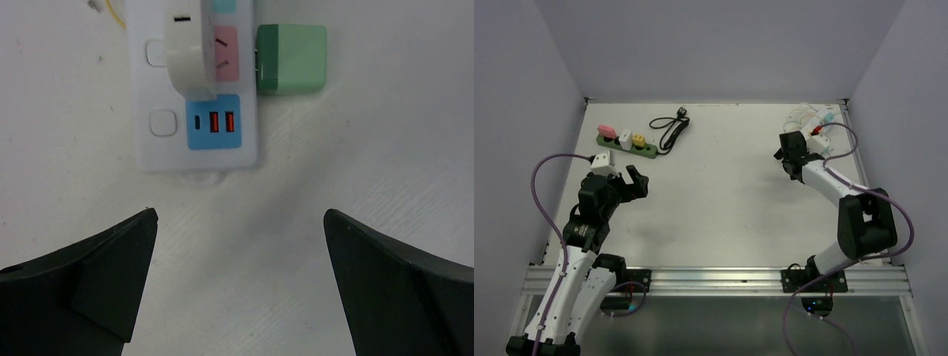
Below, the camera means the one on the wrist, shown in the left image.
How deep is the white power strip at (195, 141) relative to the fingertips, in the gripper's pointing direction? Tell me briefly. The white power strip at (195, 141): 5 centimetres.
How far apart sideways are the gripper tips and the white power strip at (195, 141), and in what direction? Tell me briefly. Estimate: 3 centimetres left.
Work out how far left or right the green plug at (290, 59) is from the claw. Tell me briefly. Maybe 3 centimetres right.
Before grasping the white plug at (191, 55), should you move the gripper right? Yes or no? No.
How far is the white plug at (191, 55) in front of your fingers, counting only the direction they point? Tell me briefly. Looks like 4 centimetres.
